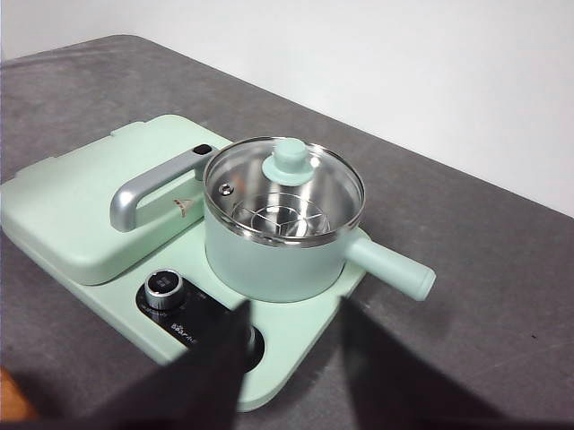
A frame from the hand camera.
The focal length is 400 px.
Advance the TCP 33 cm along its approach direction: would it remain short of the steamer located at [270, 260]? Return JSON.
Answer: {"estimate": false}
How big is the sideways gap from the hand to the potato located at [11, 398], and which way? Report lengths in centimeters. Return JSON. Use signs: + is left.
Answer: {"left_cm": 21.4}
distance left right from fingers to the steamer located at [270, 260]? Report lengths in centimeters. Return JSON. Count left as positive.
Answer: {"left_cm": 2.1}
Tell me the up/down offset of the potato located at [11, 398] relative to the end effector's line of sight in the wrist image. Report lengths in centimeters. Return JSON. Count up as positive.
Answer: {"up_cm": -16.7}
